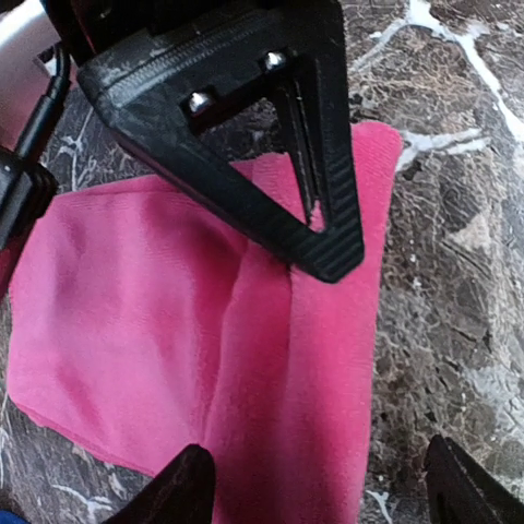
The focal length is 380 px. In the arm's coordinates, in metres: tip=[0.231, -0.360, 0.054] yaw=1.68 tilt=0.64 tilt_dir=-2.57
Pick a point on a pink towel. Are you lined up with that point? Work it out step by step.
Pink towel: at (164, 335)
Where the gripper would land, going straight down: (329, 452)
Offset right in the picture: about -0.076 m
Offset up in the picture: about 0.032 m
Picture right, in the arm's axes = (cos(yaw), sin(yaw)) = (cos(1.68), sin(1.68)) = (-0.109, 0.994)
Picture up, in the arm's axes = (-sin(yaw), cos(yaw)) = (-0.994, -0.109)
Move = offset right * picture right + offset up * picture up = -0.076 * (-0.109, 0.994) + 0.032 * (-0.994, -0.109) = (-0.024, -0.079) m
New position = tip + move = (0.231, -0.360) + (-0.024, -0.079) = (0.207, -0.439) m
Distance to move = sqrt((-0.024)^2 + (-0.079)^2) = 0.083 m
Lined up (within 0.02 m)? 0.083 >= 0.02, so no
